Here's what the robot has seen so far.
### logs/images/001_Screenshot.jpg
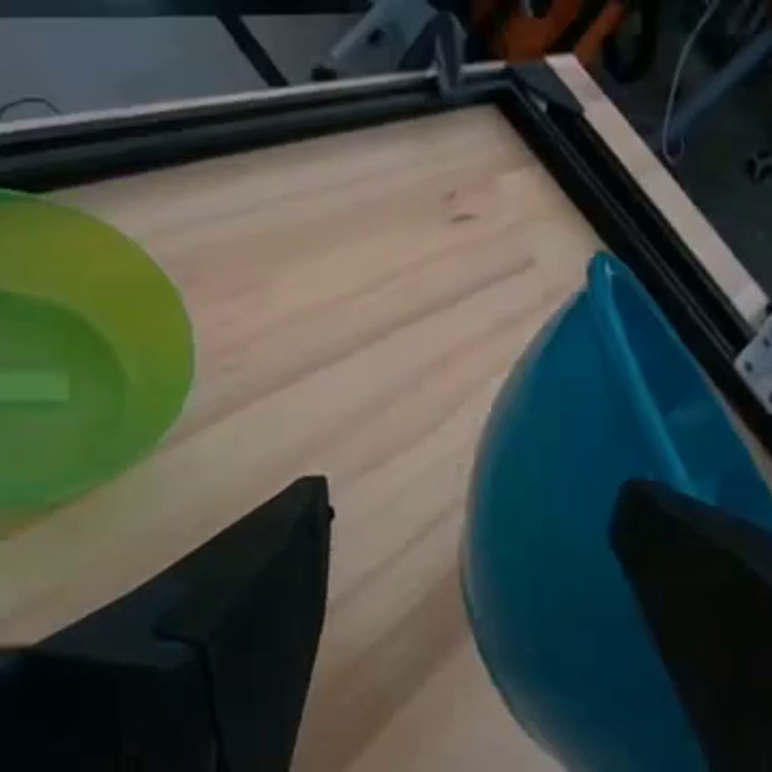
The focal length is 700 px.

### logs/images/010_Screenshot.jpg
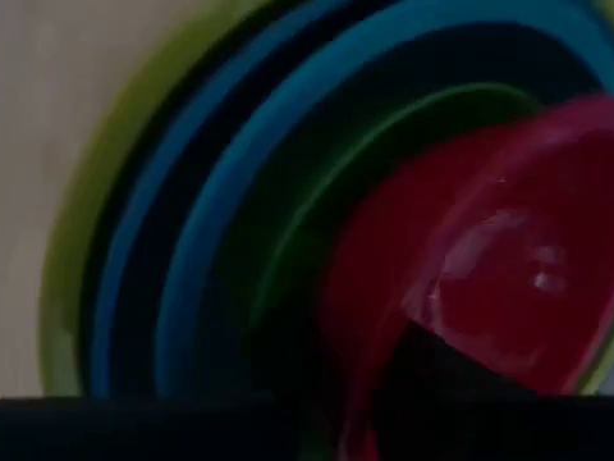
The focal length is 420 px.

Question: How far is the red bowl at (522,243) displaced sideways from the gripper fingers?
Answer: 6 cm to the right

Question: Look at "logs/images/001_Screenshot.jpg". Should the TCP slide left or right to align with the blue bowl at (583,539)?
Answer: right

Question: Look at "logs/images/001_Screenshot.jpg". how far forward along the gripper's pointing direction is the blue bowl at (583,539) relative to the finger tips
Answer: 1 cm

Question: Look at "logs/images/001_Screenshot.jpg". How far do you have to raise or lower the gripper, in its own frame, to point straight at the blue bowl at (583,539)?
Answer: 1 cm down

